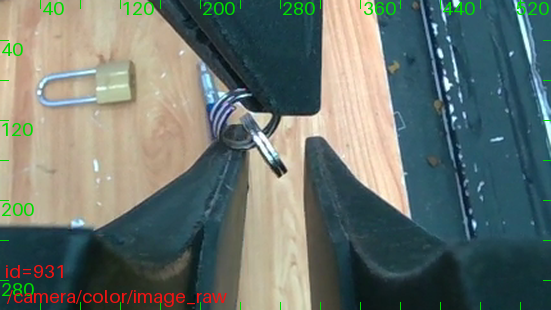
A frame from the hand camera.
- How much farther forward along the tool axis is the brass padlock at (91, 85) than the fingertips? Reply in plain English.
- For the fingertips to be even with the brass padlock at (91, 85), the arm must advance 6.8 inches.
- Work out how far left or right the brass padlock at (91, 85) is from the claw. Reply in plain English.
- Measured sideways from the fingers, the position of the brass padlock at (91, 85) is 5.5 inches left.
